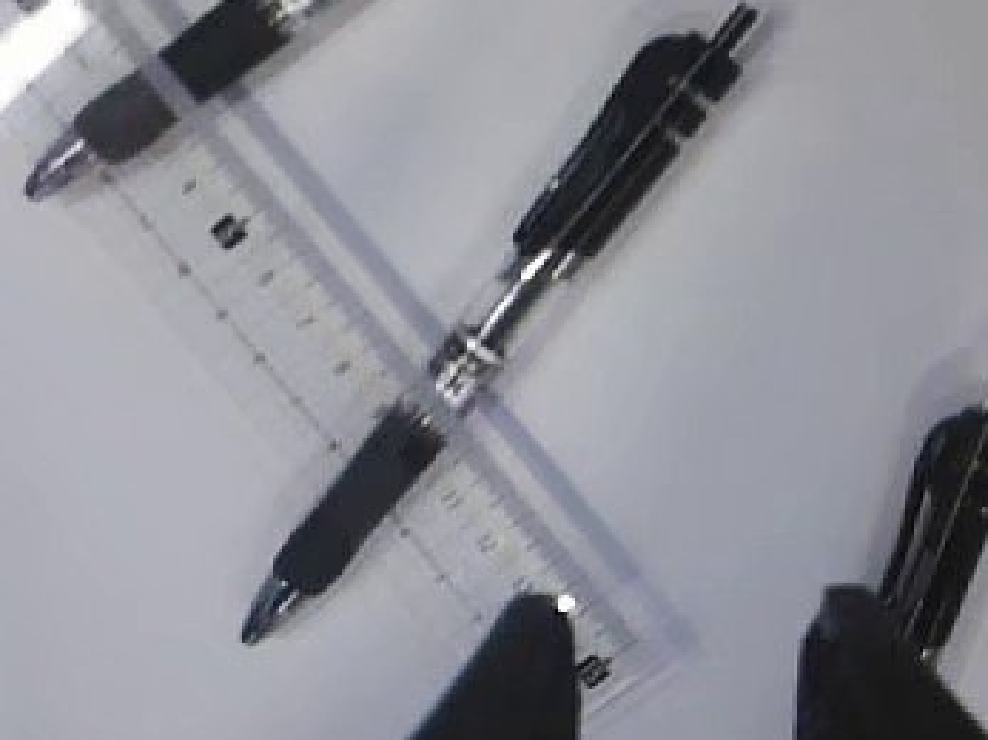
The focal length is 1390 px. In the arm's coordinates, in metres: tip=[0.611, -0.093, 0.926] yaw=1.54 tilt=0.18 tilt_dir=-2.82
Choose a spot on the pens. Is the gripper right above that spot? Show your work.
Pens: at (602, 194)
Going straight down, the gripper lands at: (707, 290)
Error right in the picture ≈ -0.018 m
Error up in the picture ≈ 0.018 m
Picture right, in the arm's axes = (cos(yaw), sin(yaw)) = (cos(1.54), sin(1.54)) = (0.031, 1.000)
Picture up, in the arm's axes = (-sin(yaw), cos(yaw)) = (-1.000, 0.031)
Move = error right × picture right + error up × picture up = -0.018 × (0.031, 1.000) + 0.018 × (-1.000, 0.031) = (-0.019, -0.017) m
New position = tip + move = (0.611, -0.093) + (-0.019, -0.017) = (0.592, -0.110) m
Distance to move = √((-0.019)² + (-0.017)²) = 0.025 m
Lined up (within 0.02 m)? 0.025 ≥ 0.02, so no
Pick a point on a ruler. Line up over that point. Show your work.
Ruler: at (328, 308)
Going straight down, the gripper lands at: (707, 290)
Error right in the picture ≈ -0.066 m
Error up in the picture ≈ -0.002 m
Picture right, in the arm's axes = (cos(yaw), sin(yaw)) = (cos(1.54), sin(1.54)) = (0.031, 1.000)
Picture up, in the arm's axes = (-sin(yaw), cos(yaw)) = (-1.000, 0.031)
Move = error right × picture right + error up × picture up = -0.066 × (0.031, 1.000) + (-0.002) × (-1.000, 0.031) = (0.000, -0.066) m
New position = tip + move = (0.611, -0.093) + (0.000, -0.066) = (0.611, -0.159) m
Distance to move = √(0.000² + (-0.066)²) = 0.066 m
Lined up before the move (within 0.02 m)? 0.066 ≥ 0.02, so no
